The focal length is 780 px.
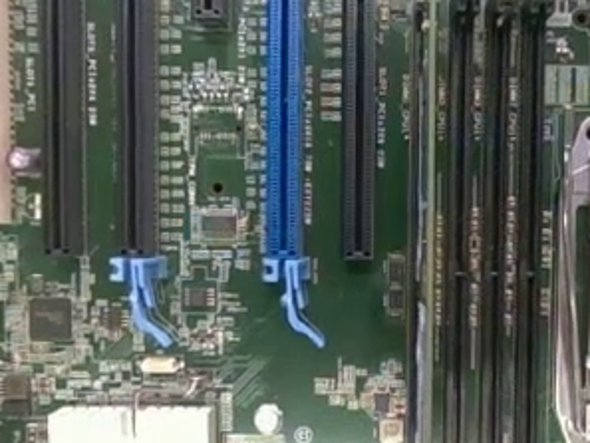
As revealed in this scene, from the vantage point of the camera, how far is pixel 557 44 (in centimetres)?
22.1

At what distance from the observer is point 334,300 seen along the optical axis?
226 millimetres

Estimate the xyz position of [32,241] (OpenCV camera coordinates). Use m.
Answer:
(-0.074, 0.006, 0.235)

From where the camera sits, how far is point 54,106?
23.0cm

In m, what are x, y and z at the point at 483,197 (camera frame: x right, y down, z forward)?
(0.054, -0.007, 0.221)

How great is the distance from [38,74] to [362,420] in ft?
0.443

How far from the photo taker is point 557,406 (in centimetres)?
21.8

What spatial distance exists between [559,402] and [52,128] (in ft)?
0.535

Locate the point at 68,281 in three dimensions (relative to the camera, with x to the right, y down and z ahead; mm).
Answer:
(-64, 18, 234)

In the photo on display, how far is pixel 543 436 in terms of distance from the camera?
219 millimetres

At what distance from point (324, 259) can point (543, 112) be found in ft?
0.245

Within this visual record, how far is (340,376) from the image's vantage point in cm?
22.5

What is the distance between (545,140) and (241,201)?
8.9cm

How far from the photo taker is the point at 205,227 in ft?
0.751

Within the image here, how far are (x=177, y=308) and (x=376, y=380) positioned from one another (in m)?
0.061

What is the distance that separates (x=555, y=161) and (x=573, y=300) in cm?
4.0

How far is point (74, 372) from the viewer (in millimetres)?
233

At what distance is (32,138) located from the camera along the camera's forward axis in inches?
9.27
